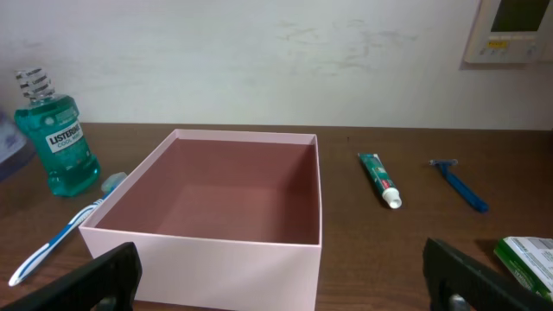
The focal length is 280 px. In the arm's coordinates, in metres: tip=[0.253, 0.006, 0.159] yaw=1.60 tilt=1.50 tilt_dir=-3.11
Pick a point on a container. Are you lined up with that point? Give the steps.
Container: at (213, 206)
Spot straight below the gripper: below the picture
Gap right in the picture ~ -0.083 m
Gap up in the picture ~ 0.237 m
Picture right, in the arm's axes = (cos(yaw), sin(yaw)) = (cos(1.60), sin(1.60)) = (-0.029, 1.000)
Picture up, in the arm's axes = (-sin(yaw), cos(yaw)) = (-1.000, -0.029)
Move = gap right * picture right + gap up * picture up = -0.083 * (-0.029, 1.000) + 0.237 * (-1.000, -0.029) = (-0.235, -0.090) m
Goal = tip + move = (0.253, 0.006) + (-0.235, -0.090) = (0.018, -0.084) m
Distance to move = sqrt((-0.235)**2 + (-0.090)**2) = 0.252 m
Lined up (within 0.02 m)? 0.252 >= 0.02, so no
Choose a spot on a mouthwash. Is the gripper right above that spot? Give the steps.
Mouthwash: at (47, 120)
Spot straight below the gripper: below the picture
Gap right in the picture ~ -0.295 m
Gap up in the picture ~ 0.269 m
Picture right, in the arm's axes = (cos(yaw), sin(yaw)) = (cos(1.60), sin(1.60)) = (-0.029, 1.000)
Picture up, in the arm's axes = (-sin(yaw), cos(yaw)) = (-1.000, -0.029)
Move = gap right * picture right + gap up * picture up = -0.295 * (-0.029, 1.000) + 0.269 * (-1.000, -0.029) = (-0.260, -0.303) m
Goal = tip + move = (0.253, 0.006) + (-0.260, -0.303) = (-0.007, -0.297) m
Distance to move = sqrt((-0.260)**2 + (-0.303)**2) = 0.399 m
Lined up (within 0.02 m)? 0.399 >= 0.02, so no
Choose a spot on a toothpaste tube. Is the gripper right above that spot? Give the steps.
Toothpaste tube: at (389, 191)
Spot straight below the gripper: below the picture
Gap right in the picture ~ 0.156 m
Gap up in the picture ~ 0.244 m
Picture right, in the arm's axes = (cos(yaw), sin(yaw)) = (cos(1.60), sin(1.60)) = (-0.029, 1.000)
Picture up, in the arm's axes = (-sin(yaw), cos(yaw)) = (-1.000, -0.029)
Move = gap right * picture right + gap up * picture up = 0.156 * (-0.029, 1.000) + 0.244 * (-1.000, -0.029) = (-0.249, 0.149) m
Goal = tip + move = (0.253, 0.006) + (-0.249, 0.149) = (0.004, 0.155) m
Distance to move = sqrt((-0.249)**2 + 0.149**2) = 0.290 m
Lined up (within 0.02 m)? 0.290 >= 0.02, so no
